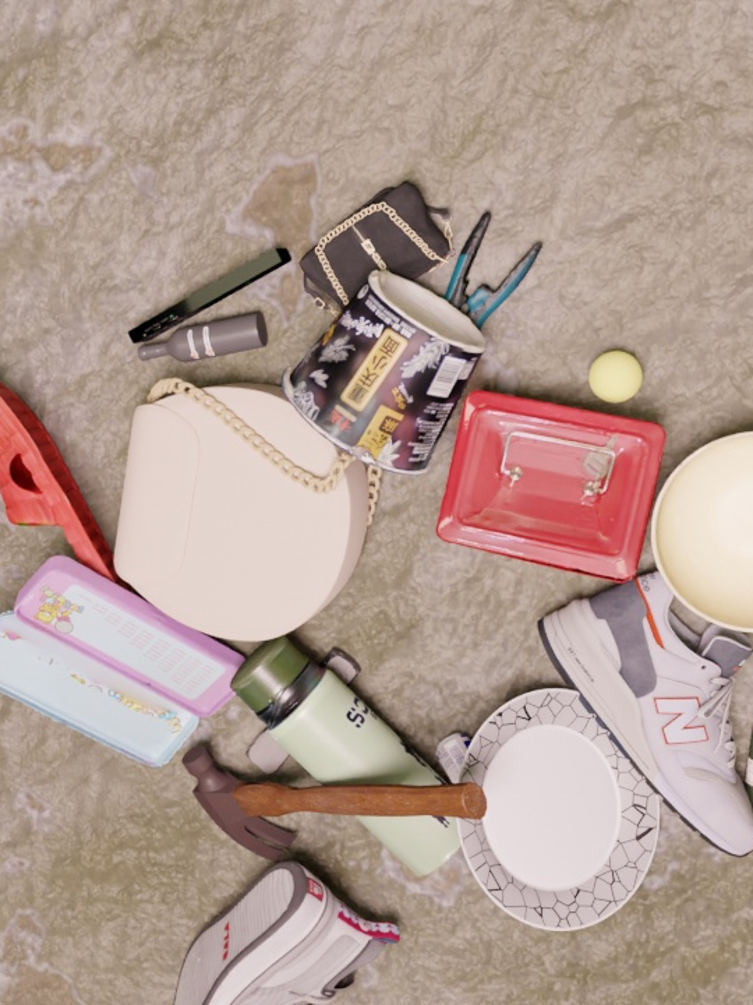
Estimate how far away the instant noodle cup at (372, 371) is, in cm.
99.1
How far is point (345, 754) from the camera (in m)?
1.048
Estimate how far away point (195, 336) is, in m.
1.077
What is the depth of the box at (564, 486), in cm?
100.6
